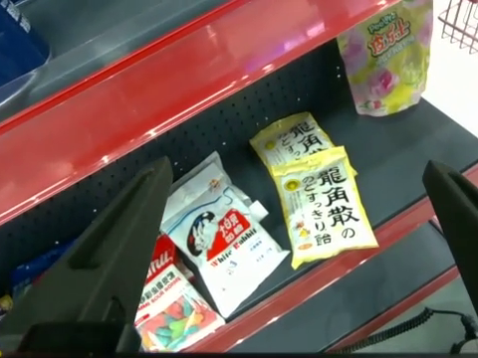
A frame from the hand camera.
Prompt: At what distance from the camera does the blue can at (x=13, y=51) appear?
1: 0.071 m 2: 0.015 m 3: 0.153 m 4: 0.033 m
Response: 3: 0.153 m

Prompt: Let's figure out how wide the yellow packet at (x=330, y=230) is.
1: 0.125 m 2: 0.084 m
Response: 1: 0.125 m

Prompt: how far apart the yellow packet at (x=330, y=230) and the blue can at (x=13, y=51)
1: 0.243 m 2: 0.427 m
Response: 2: 0.427 m

